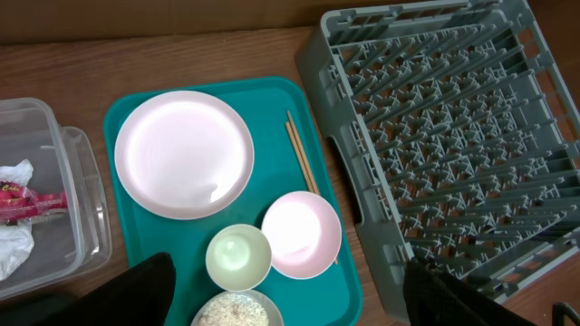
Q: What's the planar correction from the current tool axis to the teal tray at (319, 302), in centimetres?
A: The gripper should go 4.4 centimetres right and 31.3 centimetres down.
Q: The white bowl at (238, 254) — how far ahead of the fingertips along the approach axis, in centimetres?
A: About 19.7 centimetres, forward only.
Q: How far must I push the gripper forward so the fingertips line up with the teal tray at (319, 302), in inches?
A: Approx. 9.4 inches.
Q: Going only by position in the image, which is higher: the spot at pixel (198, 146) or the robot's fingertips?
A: The spot at pixel (198, 146) is higher in the image.
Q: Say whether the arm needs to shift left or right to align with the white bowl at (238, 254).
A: Left, no doubt.
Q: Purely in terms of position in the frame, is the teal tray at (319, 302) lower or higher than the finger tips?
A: In the frame, the teal tray at (319, 302) appears lower than the finger tips.
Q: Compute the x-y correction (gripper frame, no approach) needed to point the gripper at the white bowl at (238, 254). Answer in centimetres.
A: Move 6.2 centimetres left and 18.0 centimetres down.
